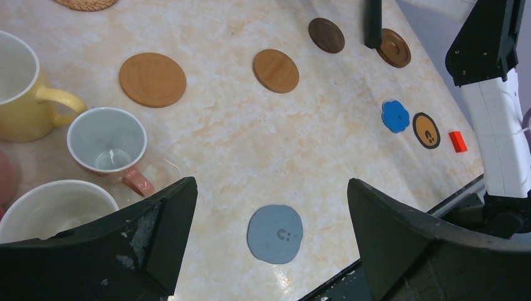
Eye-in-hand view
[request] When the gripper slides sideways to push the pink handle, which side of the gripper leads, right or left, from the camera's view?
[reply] left
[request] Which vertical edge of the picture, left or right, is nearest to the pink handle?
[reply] left
